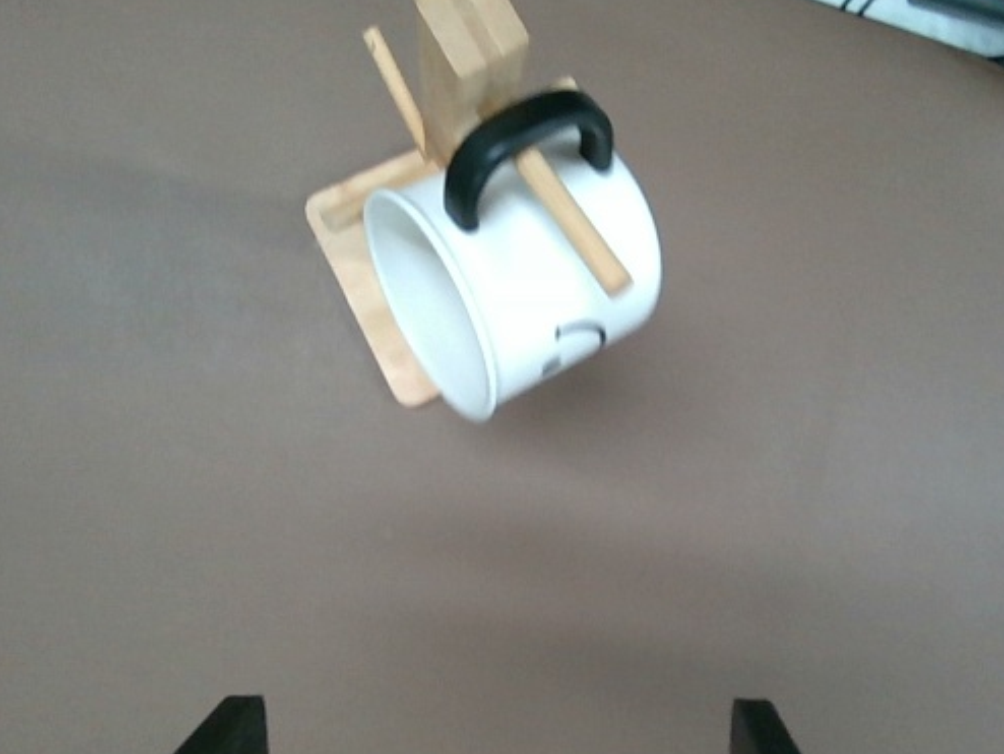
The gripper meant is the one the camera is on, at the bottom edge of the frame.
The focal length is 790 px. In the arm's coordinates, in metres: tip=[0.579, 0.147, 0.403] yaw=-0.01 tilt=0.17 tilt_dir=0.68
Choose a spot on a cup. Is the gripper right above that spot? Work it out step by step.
Cup: pixel (521, 271)
Where the gripper would land: (464, 541)
Offset right in the image ≈ 0.018 m
Offset up in the image ≈ 0.126 m
Image right, in the arm's axes = (cos(yaw), sin(yaw)) = (cos(-0.01), sin(-0.01)) = (1.000, -0.010)
Image up, in the arm's axes = (-sin(yaw), cos(yaw)) = (0.010, 1.000)
Move = offset right * image right + offset up * image up = 0.018 * (1.000, -0.010) + 0.126 * (0.010, 1.000) = (0.019, 0.126) m
Target = tip + move = (0.579, 0.147) + (0.019, 0.126) = (0.598, 0.273) m
Distance to move = sqrt(0.019^2 + 0.126^2) = 0.127 m
Lined up (within 0.02 m)? 0.127 >= 0.02, so no
